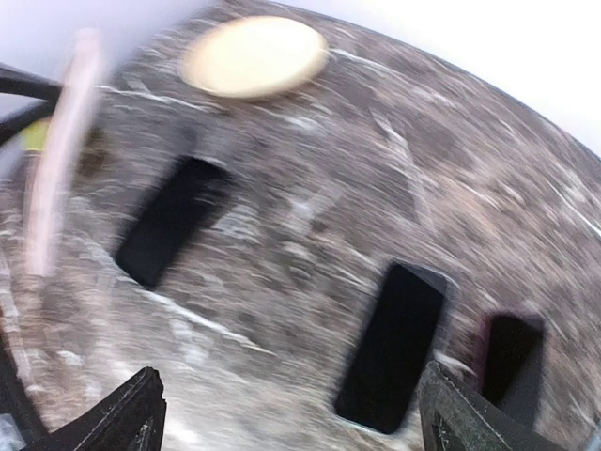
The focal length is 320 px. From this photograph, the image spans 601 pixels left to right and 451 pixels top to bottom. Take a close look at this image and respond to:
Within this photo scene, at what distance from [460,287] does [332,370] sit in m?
0.140

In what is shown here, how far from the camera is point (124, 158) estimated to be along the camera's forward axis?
1.246ft

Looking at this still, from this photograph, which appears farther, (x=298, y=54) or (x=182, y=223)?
(x=298, y=54)

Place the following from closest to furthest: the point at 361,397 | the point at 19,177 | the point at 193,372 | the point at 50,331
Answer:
1. the point at 361,397
2. the point at 193,372
3. the point at 50,331
4. the point at 19,177

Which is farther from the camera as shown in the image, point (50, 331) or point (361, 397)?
point (50, 331)

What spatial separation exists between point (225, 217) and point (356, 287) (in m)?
0.147

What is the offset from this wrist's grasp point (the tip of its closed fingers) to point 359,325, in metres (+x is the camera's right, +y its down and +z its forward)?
(0.058, 0.033, 0.171)

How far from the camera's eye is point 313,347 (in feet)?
0.854

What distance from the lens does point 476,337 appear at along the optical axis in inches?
9.69

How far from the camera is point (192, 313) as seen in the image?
28.2cm

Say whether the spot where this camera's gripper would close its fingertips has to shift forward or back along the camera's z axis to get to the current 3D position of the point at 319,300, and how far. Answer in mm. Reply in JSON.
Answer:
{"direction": "forward", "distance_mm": 185}

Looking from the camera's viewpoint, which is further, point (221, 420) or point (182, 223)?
point (182, 223)

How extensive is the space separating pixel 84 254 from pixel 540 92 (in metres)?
0.654

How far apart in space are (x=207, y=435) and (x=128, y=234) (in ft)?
0.730

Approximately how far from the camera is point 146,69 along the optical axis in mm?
471

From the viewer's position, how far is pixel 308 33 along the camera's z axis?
16.72 inches

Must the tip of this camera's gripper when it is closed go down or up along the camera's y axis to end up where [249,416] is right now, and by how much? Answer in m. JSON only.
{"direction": "down", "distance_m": 0.108}

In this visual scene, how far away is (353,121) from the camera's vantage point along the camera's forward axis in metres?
0.366

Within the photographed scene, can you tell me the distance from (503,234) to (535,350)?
12.5 cm

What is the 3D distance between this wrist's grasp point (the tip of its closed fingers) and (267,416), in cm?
18.0

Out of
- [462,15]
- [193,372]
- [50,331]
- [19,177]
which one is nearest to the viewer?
[193,372]

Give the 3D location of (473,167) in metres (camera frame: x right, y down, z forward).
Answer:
(0.208, -0.067, 0.324)

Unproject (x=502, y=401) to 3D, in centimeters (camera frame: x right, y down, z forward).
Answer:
(17.8, 14.8, 20.4)

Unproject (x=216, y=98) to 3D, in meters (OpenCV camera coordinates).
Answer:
(-0.103, -0.175, 0.410)

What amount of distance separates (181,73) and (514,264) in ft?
1.697

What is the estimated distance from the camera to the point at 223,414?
0.239 metres

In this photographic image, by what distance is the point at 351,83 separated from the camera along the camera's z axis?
398mm
